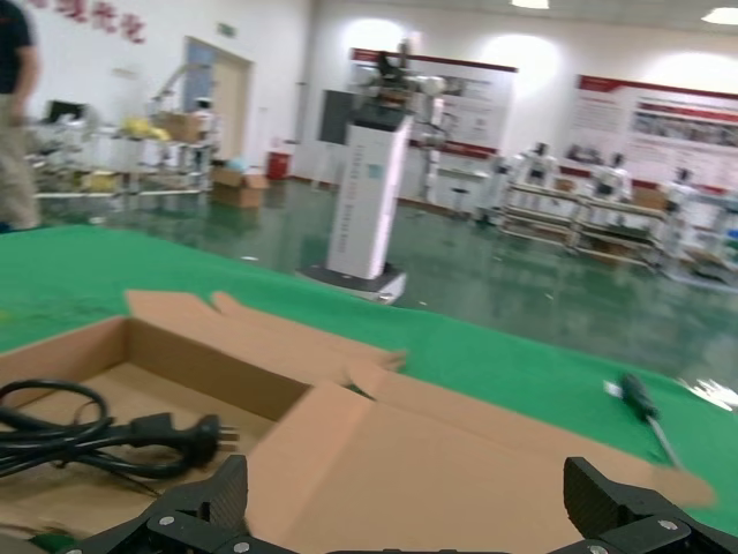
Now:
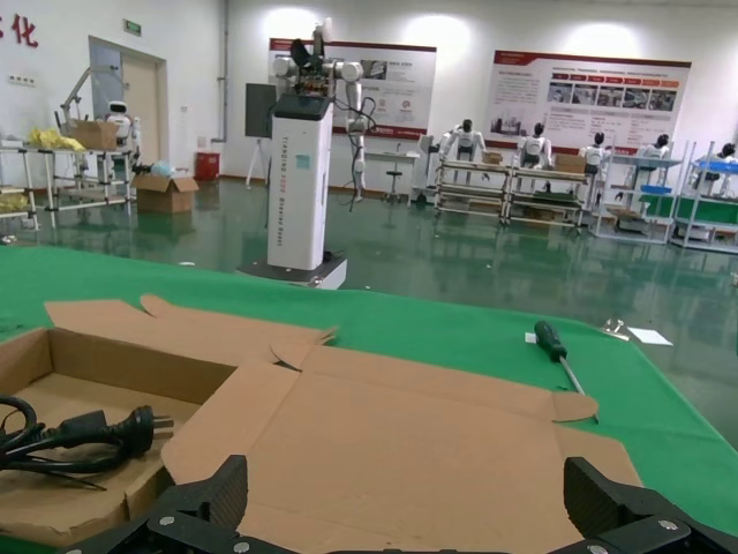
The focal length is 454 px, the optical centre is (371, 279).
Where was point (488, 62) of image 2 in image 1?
[570, 87]
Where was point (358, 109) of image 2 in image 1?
[434, 123]
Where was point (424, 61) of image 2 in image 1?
[504, 81]
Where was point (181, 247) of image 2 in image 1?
[245, 241]
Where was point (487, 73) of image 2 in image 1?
[567, 97]
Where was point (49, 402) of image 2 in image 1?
[118, 392]
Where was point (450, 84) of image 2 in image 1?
[528, 106]
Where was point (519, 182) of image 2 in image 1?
[591, 213]
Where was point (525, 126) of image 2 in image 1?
[602, 155]
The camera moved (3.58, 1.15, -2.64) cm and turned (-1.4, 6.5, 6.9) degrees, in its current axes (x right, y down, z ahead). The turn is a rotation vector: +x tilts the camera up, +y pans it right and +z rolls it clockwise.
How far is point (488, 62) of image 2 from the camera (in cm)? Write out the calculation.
Same point in image 1: (570, 87)
Lens distortion: small
Corrected for the turn = (570, 87) rotated by (1.4, -6.5, -6.9) degrees = (489, 63)
Shift in x = 489 - 488 = 1 px, too small to triangulate
Depth ≈ 629.0 cm
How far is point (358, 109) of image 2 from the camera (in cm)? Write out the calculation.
Same point in image 1: (434, 123)
Lens distortion: small
Corrected for the turn = (434, 123) rotated by (1.4, -6.5, -6.9) degrees = (363, 108)
Shift in x = 363 - 358 = 5 px, too small to triangulate
Depth ≈ 266.5 cm
